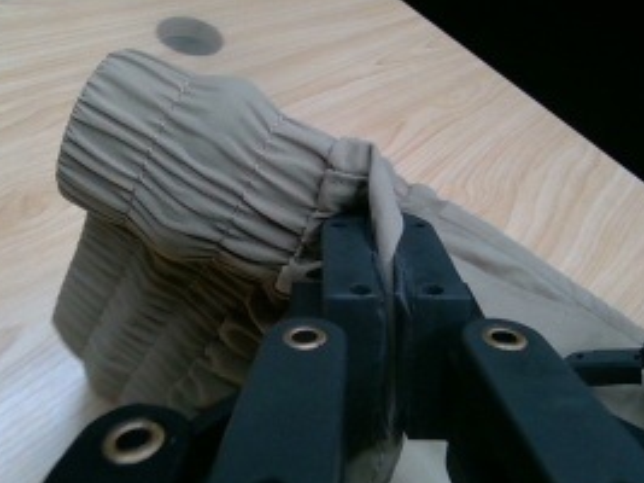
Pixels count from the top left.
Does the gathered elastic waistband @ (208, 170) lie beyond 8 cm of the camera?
Yep.
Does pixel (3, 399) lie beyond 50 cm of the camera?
Nope.
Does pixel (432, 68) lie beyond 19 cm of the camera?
Yep.
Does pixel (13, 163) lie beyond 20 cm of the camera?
Yep.
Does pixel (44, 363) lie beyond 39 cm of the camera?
Nope.
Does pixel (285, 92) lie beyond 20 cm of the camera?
Yep.
